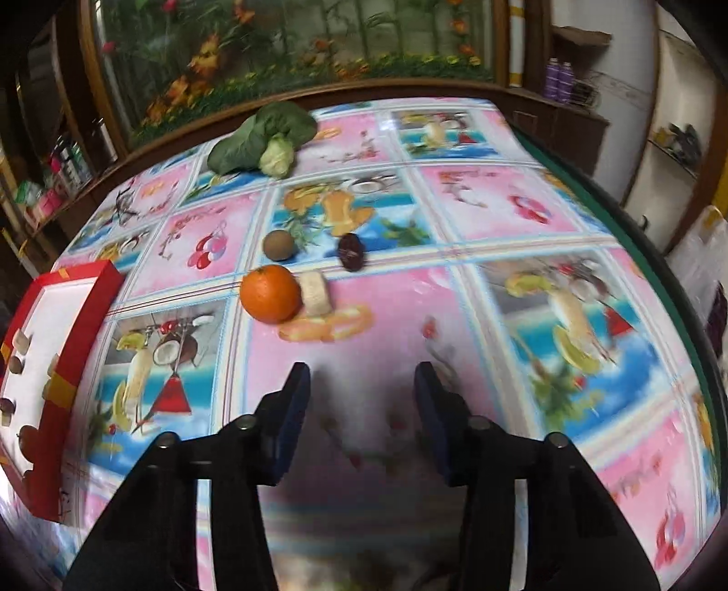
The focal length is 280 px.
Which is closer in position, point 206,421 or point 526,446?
point 526,446

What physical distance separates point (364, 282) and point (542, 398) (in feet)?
0.382

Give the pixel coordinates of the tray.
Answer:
(78, 318)

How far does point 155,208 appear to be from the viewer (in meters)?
0.284

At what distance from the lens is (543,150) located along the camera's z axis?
0.281 m

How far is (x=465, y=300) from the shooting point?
0.149 metres

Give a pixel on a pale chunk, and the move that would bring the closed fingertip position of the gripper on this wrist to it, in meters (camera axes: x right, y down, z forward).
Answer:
(316, 291), offset (-0.023, -0.041, 0.008)

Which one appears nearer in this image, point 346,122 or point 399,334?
point 399,334

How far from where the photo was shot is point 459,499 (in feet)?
0.286

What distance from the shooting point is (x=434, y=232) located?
18.7 cm

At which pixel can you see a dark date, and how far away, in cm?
[351, 252], 16.1 cm

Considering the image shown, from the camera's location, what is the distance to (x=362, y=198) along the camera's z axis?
0.223 m

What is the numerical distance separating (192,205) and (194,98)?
0.987 meters

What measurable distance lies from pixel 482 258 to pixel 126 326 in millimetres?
266

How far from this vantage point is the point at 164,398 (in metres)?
0.124

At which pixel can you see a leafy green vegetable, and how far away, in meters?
(260, 141), 0.241 meters

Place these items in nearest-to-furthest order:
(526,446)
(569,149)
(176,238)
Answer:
(526,446)
(176,238)
(569,149)

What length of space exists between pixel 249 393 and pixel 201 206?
23.1 cm

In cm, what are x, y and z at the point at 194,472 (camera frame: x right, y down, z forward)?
(-5.0, 5.2, 6.1)

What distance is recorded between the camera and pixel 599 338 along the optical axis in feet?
0.395

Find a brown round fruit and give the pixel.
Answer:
(280, 246)

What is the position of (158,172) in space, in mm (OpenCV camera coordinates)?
(-339, -214, 342)
